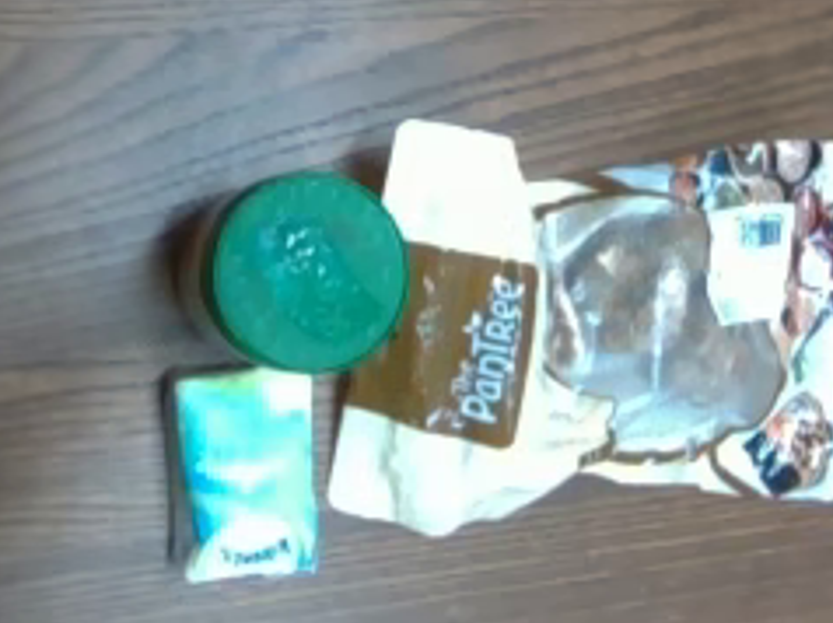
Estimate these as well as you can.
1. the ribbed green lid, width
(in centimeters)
Approx. 6.4 centimeters.
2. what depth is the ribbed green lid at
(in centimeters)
Approx. 36.9 centimeters.
